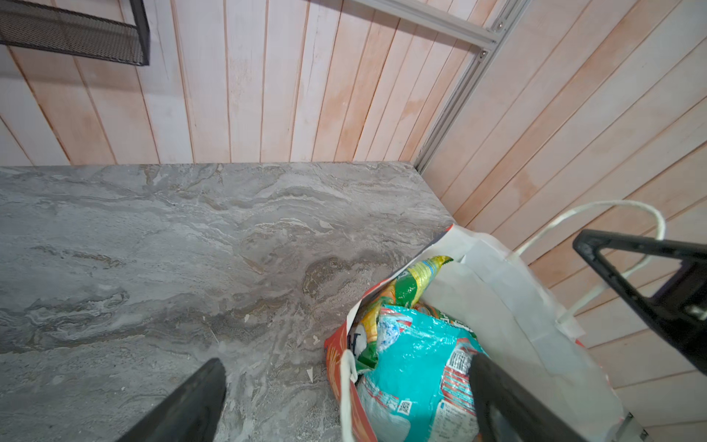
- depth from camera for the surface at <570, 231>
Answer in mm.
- roughly 578mm
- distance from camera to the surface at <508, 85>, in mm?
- roughly 643mm
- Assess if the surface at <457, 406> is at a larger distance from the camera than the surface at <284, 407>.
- no
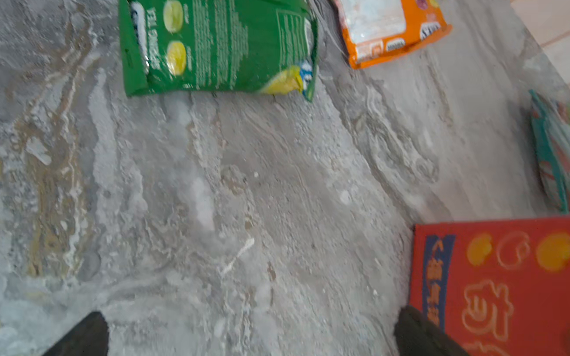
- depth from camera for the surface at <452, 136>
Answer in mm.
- roughly 314mm
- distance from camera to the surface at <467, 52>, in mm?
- roughly 350mm
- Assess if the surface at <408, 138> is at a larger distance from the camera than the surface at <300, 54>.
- yes
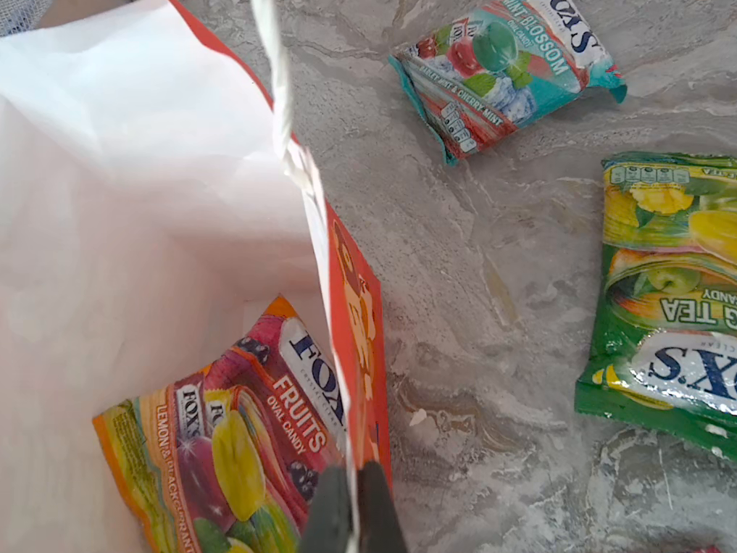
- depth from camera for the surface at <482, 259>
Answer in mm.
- roughly 350mm
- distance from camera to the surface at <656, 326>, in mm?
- roughly 274mm
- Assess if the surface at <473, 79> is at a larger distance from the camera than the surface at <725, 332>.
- yes
